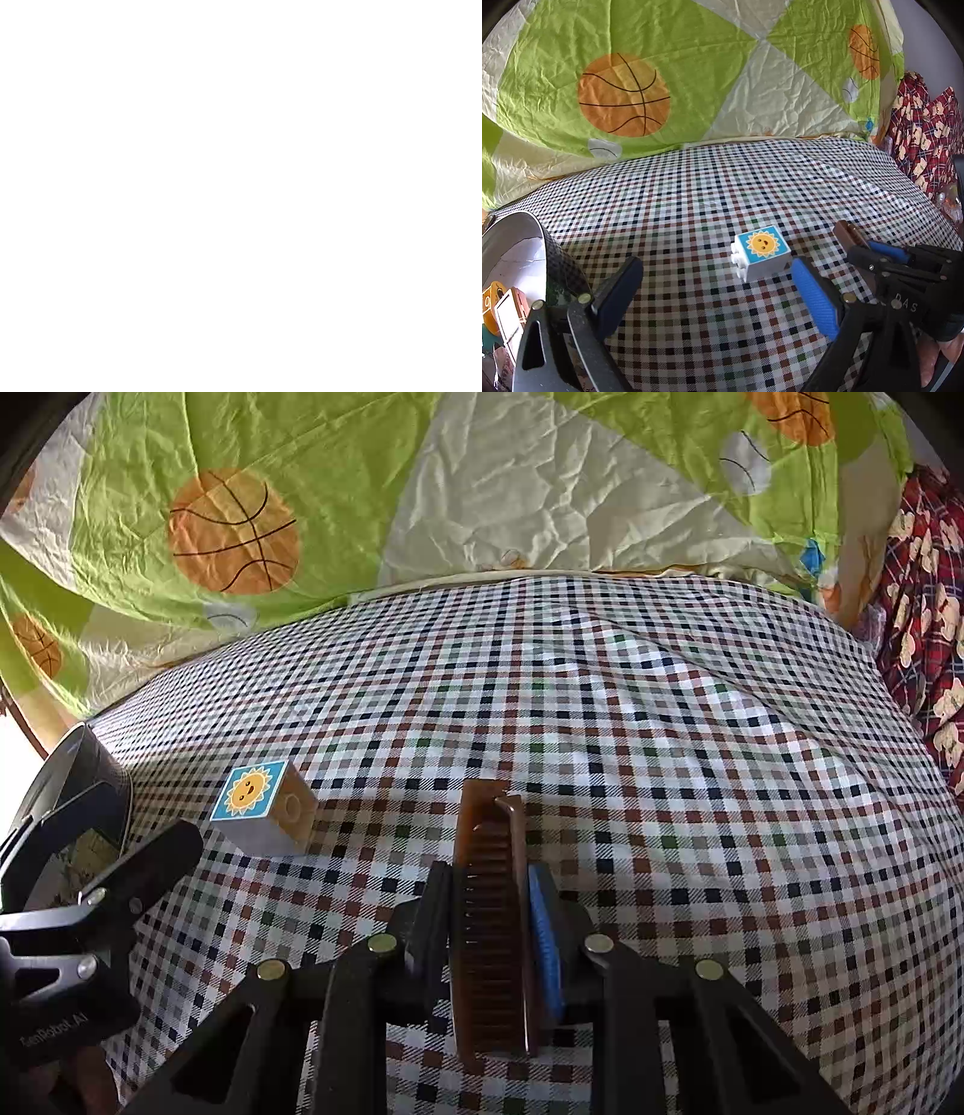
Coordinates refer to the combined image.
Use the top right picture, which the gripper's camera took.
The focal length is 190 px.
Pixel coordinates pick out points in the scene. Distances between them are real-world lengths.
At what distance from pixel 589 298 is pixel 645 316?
0.273 ft

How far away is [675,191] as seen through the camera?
0.844ft

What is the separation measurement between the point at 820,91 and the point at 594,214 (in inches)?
18.66

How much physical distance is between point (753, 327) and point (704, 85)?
0.328 metres

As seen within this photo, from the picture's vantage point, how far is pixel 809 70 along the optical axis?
29.3 cm

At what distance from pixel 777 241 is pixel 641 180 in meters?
0.227

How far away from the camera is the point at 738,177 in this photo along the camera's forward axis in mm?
279

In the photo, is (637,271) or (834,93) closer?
(637,271)

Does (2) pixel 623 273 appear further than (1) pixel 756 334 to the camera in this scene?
No

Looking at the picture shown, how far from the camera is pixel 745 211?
22.3 centimetres

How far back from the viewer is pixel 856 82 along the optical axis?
1.043 ft

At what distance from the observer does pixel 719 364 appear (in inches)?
3.75

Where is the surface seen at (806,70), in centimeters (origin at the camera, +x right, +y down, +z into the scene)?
(16.7, -25.1, 29.2)

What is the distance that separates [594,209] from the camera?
231 millimetres

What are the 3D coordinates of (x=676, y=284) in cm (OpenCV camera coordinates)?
(-4.0, 7.7, 15.1)

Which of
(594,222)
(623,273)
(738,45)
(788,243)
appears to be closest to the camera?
(623,273)

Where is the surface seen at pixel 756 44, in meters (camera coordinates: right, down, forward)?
(0.059, -0.261, 0.246)

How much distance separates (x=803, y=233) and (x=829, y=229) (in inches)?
1.42

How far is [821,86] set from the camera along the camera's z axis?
319 mm

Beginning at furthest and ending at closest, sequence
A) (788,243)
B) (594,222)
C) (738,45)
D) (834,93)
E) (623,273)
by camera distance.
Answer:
1. (834,93)
2. (738,45)
3. (594,222)
4. (788,243)
5. (623,273)

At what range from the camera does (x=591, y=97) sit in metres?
0.222

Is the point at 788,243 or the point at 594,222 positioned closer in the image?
the point at 788,243
